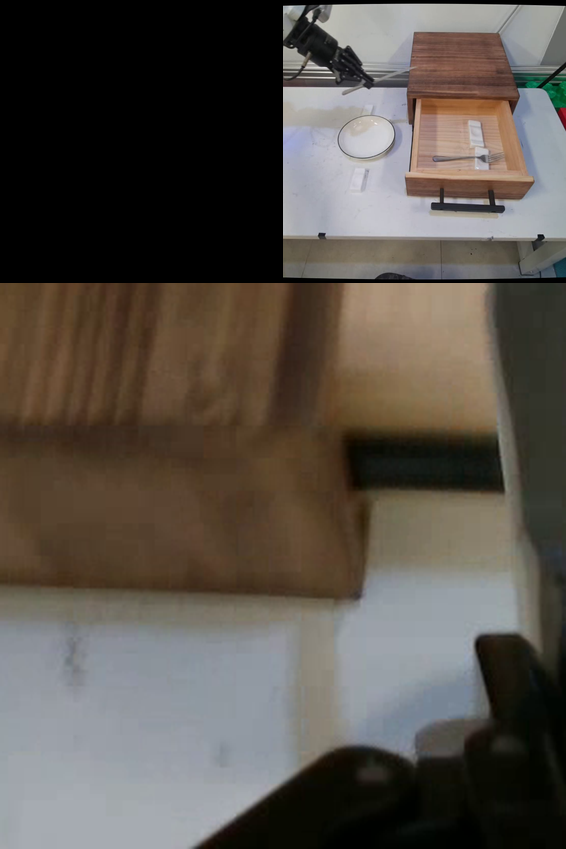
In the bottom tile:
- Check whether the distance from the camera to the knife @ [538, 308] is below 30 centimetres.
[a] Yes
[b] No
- a
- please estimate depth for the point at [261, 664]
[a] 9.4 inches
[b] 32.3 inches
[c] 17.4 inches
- c
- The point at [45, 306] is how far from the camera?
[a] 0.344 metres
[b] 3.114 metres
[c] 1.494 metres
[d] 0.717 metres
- a
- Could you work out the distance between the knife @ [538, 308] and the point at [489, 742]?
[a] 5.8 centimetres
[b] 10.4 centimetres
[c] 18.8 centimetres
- a
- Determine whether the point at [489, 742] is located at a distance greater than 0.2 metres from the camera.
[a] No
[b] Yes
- a
